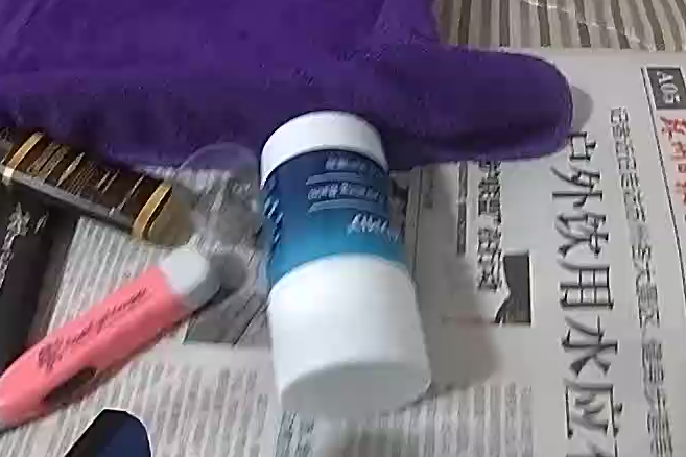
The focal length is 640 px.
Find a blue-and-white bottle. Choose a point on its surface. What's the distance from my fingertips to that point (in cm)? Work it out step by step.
Where the fingertips would meet: pixel (425, 413), depth: about 12.9 cm
Blue-and-white bottle: pixel (339, 273), depth: about 14.3 cm
Ahead = object depth - fingertip depth = 14.3 - 12.9 = 1.4 cm
Right of the fingertips: about -1.9 cm
Down from the fingertips: about -2.8 cm
Total distance = sqrt(ahead^2 + right^2 + down^2) = sqrt(1.4^2 + (-1.9)^2 + (-2.8)^2) = 3.7 cm
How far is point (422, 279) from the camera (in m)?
0.179
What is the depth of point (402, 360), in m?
0.135
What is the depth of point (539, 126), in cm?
19.4
